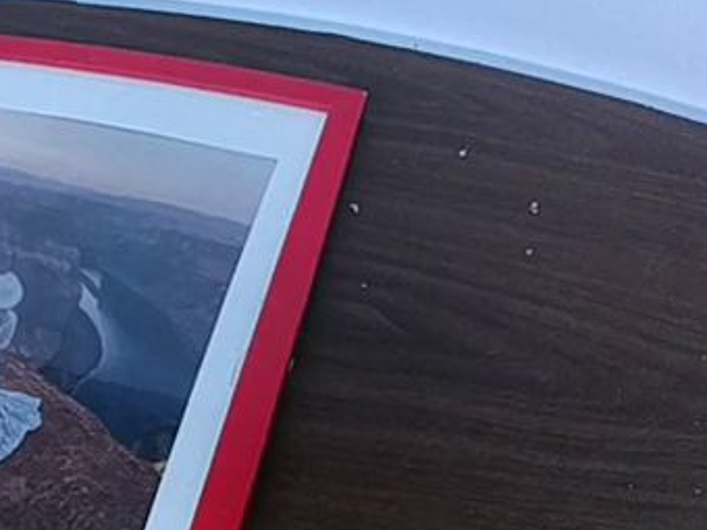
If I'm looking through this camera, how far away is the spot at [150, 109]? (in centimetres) 43.5 centimeters
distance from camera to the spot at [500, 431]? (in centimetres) 34.4 centimeters
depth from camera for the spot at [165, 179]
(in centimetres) 40.1 centimeters
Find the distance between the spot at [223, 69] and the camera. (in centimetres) 45.9 centimeters
